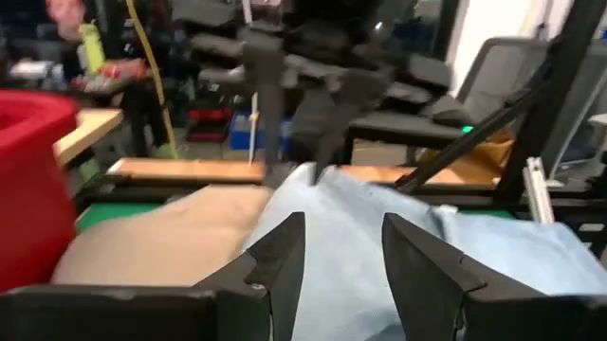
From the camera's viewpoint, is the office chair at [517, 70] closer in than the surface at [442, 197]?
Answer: no
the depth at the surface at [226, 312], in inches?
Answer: 1.5 inches
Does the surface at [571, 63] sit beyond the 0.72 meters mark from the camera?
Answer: no
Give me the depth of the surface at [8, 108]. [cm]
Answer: 25.0 centimeters
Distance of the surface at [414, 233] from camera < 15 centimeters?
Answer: yes
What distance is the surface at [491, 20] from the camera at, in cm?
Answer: 282.2 centimeters
